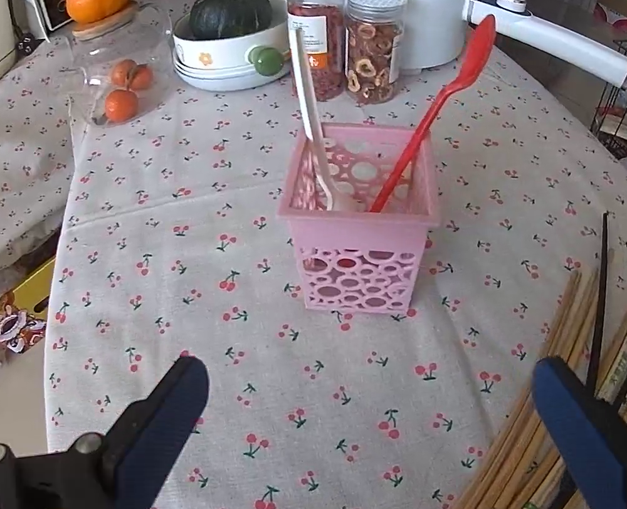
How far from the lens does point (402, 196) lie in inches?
9.61

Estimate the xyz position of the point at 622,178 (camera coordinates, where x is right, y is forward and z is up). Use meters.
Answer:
(0.328, 0.311, 0.083)

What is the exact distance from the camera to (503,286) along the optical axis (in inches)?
10.12

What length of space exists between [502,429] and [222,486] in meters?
0.172

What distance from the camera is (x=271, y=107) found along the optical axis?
1.296 ft

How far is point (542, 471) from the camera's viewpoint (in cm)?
17.5

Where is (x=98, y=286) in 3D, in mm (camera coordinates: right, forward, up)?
(-175, 278, -25)

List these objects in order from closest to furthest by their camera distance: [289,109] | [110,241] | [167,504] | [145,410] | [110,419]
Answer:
[145,410] < [167,504] < [110,419] < [110,241] < [289,109]

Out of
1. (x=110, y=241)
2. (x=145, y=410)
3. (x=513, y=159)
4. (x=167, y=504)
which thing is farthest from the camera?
(x=513, y=159)

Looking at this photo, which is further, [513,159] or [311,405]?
[513,159]

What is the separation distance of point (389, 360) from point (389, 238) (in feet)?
0.294

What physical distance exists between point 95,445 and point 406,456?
0.180 m

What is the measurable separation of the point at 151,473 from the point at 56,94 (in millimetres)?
600

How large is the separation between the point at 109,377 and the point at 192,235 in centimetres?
13.0

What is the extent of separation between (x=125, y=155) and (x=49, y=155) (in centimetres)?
25.6

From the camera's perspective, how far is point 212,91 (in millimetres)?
425

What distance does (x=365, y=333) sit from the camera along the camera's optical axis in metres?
0.247

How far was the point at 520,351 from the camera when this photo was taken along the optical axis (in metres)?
0.226

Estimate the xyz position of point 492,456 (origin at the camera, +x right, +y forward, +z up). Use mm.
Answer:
(101, 187, -120)

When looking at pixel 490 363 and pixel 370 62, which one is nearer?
pixel 490 363

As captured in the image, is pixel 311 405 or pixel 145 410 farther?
pixel 311 405

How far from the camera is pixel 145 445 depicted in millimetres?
74

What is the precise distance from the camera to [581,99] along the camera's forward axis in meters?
0.915
